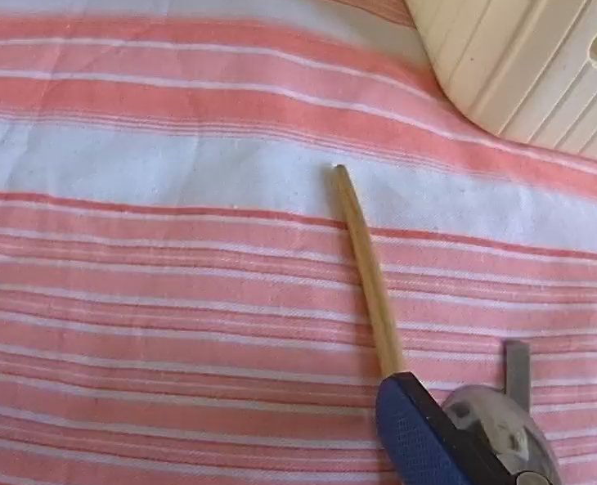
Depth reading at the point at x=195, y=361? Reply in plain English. In camera coordinates, the point at x=195, y=361 has a depth of 4.7 in.
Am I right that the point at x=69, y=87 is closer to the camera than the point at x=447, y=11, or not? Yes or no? yes
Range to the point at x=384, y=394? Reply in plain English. Relative to the camera, the point at x=384, y=394 sits at a depth of 4.5 in.
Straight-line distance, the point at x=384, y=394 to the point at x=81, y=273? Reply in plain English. The straight-line distance between the point at x=384, y=394 and the point at x=81, y=273 is 3.2 in.
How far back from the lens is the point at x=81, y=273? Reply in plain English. The range from the camera to the point at x=81, y=273 is 4.8 in.
